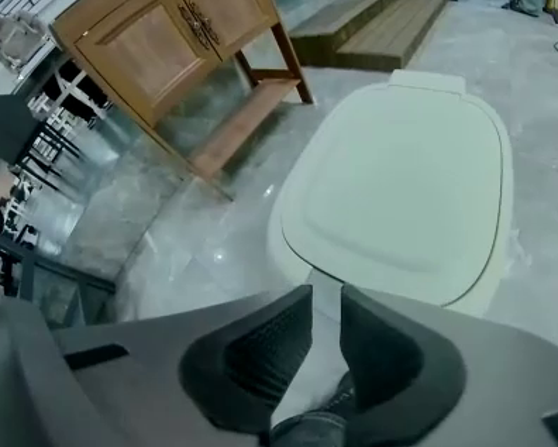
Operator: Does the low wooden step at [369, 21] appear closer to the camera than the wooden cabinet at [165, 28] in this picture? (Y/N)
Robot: N.
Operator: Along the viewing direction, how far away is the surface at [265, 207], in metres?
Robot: 0.750 metres.
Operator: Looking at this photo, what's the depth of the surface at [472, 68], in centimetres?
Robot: 53.5 centimetres.
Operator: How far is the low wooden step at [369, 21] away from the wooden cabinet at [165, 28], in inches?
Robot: 45.3 inches.
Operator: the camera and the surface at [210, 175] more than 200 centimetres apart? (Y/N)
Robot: N.
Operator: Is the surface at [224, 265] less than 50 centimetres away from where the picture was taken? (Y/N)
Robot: N.
